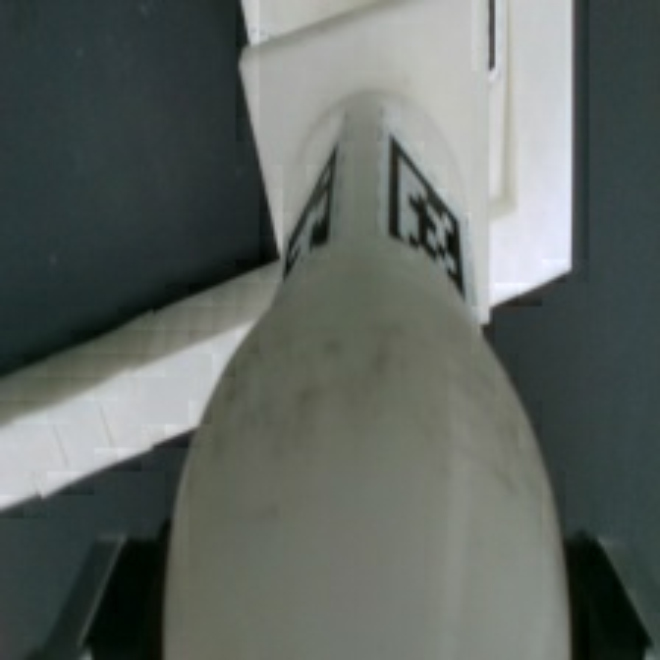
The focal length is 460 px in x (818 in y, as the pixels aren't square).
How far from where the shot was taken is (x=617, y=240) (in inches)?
8.25

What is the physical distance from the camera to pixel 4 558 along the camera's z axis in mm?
238

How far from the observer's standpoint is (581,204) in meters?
0.20

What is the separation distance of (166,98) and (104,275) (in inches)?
2.10

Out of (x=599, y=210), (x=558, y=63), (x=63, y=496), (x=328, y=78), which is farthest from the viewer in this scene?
(x=63, y=496)

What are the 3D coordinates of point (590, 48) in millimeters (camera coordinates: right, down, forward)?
(103, -62, 187)

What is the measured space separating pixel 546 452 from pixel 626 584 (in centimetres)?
16.8

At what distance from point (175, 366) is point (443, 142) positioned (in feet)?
0.37

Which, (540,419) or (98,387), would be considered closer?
(98,387)

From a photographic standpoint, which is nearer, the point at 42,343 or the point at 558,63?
the point at 558,63

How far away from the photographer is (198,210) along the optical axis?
7.73 inches

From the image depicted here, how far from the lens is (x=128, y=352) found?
0.634 ft

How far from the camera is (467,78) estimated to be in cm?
12.8

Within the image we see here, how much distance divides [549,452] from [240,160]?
173mm

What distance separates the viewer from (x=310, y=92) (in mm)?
131

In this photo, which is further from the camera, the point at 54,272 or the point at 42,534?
the point at 42,534

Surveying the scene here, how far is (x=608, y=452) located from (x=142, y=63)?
0.24m

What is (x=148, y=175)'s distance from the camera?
19.2 centimetres

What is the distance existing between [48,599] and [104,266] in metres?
0.12

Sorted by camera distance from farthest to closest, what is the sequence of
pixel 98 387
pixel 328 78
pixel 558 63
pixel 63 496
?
pixel 63 496
pixel 98 387
pixel 558 63
pixel 328 78

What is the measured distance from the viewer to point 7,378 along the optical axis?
0.21m

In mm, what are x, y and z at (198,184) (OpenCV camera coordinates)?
(-56, -33, 194)

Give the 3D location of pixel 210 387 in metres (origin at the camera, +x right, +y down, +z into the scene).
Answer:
(-0.049, 0.014, 0.185)
